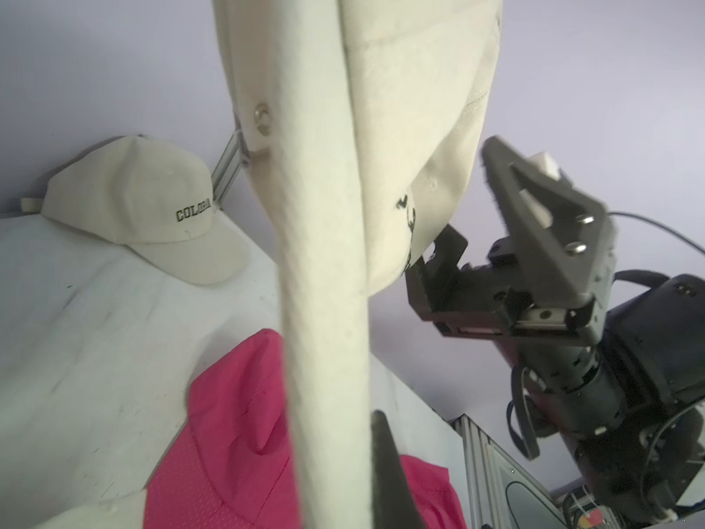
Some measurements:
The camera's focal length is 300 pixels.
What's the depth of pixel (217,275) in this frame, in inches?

19.0 inches.

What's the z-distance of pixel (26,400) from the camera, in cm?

25.3 centimeters.

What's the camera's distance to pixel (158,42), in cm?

36.4 centimeters.

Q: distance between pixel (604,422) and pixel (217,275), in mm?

487 millimeters.

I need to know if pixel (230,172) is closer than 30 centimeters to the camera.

No.

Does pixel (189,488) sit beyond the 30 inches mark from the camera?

No.

